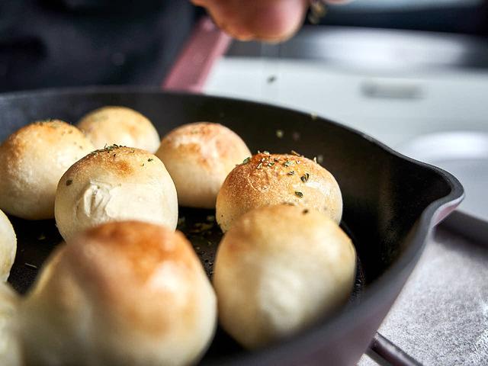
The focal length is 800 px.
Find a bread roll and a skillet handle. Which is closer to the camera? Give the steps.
Bread roll: at (280, 272), depth: about 26.7 cm
Skillet handle: at (197, 58), depth: about 56.1 cm
Compare the depths: 26.7 < 56.1
Answer: bread roll
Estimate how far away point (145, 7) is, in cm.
59.9
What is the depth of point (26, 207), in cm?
35.3
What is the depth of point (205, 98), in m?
0.434
